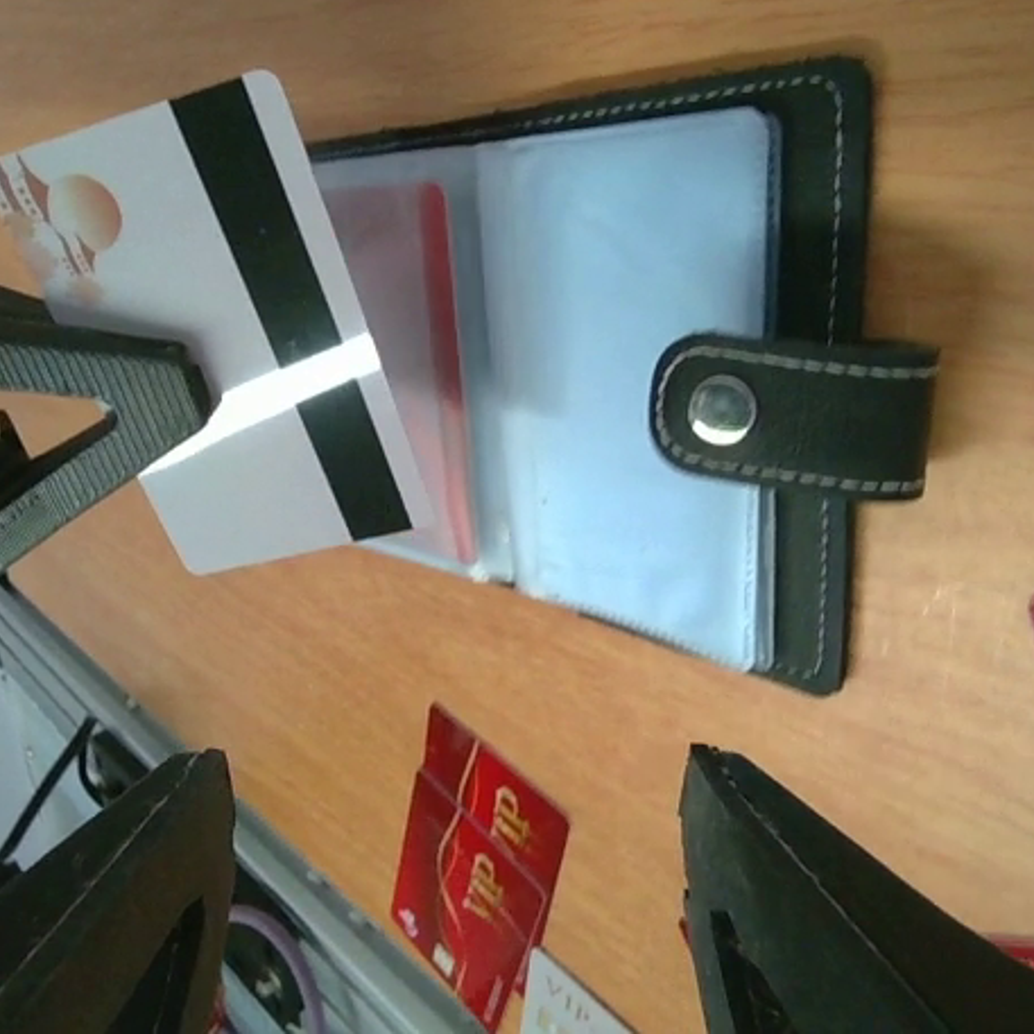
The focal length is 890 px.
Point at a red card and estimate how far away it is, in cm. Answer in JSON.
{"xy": [469, 908], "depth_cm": 27.5}
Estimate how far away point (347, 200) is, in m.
0.203
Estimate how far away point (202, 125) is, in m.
0.139
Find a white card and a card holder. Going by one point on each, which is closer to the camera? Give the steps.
White card: at (555, 989), depth ≈ 25.3 cm
Card holder: at (655, 433), depth ≈ 13.6 cm
Compare the depths: 13.6 < 25.3
Answer: card holder
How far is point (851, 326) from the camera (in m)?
0.134
